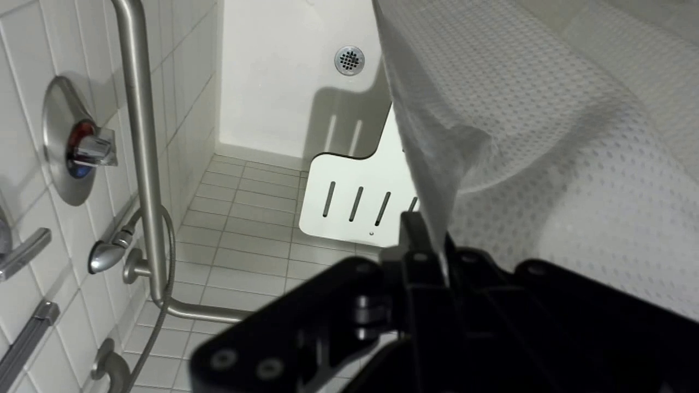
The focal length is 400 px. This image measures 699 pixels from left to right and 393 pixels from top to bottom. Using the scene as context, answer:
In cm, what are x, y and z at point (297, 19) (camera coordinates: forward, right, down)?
(142.7, -18.6, -63.1)

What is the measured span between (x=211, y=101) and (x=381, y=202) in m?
0.73

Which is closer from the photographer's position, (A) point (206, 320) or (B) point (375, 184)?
(A) point (206, 320)

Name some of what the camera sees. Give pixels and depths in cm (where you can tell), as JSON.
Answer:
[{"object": "curtain", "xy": [573, 137]}, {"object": "white slotted seat", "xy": [349, 202], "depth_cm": 131.7}, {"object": "floor drain", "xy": [349, 60], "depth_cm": 152.6}, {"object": "valve handle", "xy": [88, 150], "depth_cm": 58.9}]

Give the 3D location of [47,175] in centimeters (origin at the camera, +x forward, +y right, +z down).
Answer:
(56.1, -42.3, -3.0)

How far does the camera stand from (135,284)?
3.266 feet

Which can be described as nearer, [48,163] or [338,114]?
[48,163]

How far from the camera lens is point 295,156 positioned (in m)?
1.79

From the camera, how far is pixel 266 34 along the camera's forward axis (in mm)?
1458

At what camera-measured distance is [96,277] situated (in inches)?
30.54

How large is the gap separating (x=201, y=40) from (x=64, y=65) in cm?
71.8

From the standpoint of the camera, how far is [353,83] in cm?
158.5

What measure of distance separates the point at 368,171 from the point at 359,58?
53.1 centimetres

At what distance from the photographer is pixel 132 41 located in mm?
601

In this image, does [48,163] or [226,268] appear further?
[226,268]

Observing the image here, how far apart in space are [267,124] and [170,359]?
0.99 meters

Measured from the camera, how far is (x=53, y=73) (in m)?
0.53

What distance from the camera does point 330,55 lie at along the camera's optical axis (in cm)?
151.3
